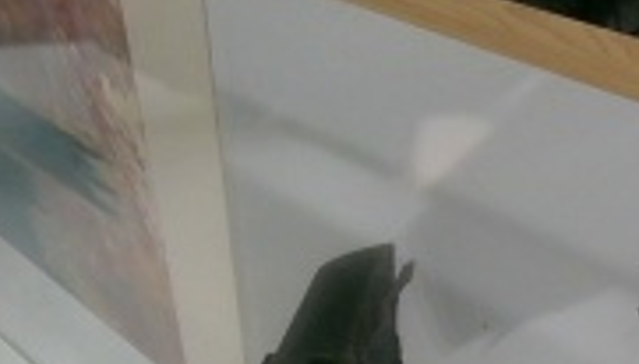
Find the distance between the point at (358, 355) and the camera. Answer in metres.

approximately 0.078 m

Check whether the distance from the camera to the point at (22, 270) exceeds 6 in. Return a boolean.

true

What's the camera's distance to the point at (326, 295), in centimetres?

approximately 8.9 cm

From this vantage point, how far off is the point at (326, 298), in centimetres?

approximately 8.9 cm

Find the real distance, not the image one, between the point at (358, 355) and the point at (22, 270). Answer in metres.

approximately 0.278 m

